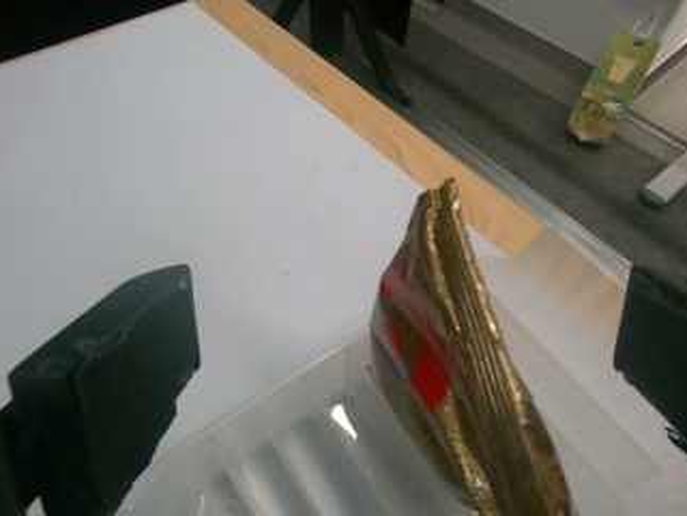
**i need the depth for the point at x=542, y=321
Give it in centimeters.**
25.9 cm.

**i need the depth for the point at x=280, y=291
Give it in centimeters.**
31.9 cm.

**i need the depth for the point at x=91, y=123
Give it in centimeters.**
40.7 cm.

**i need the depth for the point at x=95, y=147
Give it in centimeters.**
39.1 cm.

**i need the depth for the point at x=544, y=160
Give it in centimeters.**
132.1 cm.

